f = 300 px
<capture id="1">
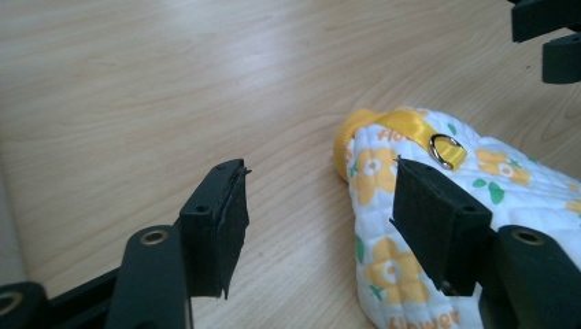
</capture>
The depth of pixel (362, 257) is 14.1 centimeters.
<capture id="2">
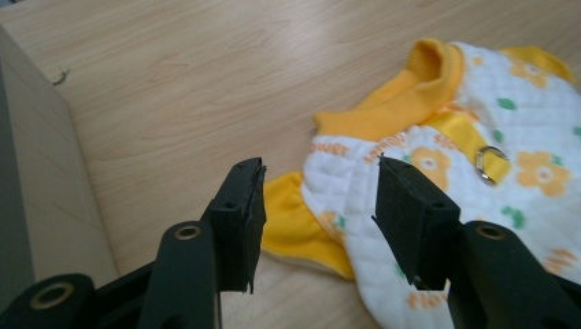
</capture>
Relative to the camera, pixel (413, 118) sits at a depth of 18.0 centimeters.
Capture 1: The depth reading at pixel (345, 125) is 18.5 centimeters.
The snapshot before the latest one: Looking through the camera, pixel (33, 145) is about 20.3 centimeters away.
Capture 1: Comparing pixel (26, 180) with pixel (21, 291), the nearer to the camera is pixel (21, 291).
